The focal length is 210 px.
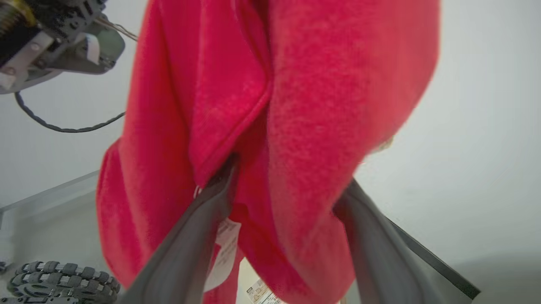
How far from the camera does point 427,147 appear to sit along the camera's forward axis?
47.5cm

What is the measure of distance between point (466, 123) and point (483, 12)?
19.6 centimetres

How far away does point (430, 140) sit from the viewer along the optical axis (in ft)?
1.529

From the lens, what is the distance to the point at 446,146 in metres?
0.441

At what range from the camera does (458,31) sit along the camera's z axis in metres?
0.374

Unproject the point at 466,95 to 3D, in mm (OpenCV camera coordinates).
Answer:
(381, -104, 390)

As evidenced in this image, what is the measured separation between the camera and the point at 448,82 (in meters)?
0.410

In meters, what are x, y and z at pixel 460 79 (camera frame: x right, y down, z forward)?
(0.371, -0.136, 0.391)

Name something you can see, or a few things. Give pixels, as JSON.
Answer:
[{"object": "ridged tyre", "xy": [58, 278]}, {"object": "jersey", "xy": [304, 105]}]

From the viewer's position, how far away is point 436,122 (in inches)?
17.56

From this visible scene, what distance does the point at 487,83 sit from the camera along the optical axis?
35.9 centimetres

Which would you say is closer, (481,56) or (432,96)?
(481,56)

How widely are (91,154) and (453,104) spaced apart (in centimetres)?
116.8

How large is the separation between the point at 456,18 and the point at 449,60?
74 millimetres

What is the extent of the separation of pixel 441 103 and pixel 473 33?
13.3 cm

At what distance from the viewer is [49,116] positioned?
707 mm
